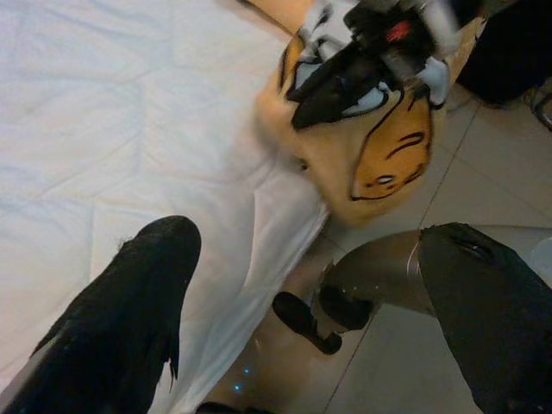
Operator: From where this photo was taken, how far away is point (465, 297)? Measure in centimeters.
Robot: 7.9 cm
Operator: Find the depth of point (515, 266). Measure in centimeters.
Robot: 7.3 cm
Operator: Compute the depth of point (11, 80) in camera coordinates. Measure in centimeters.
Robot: 26.8 cm
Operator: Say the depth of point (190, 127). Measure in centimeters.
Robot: 28.9 cm
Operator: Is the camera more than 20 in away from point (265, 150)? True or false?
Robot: false
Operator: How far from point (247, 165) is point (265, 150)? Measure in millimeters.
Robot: 23 mm
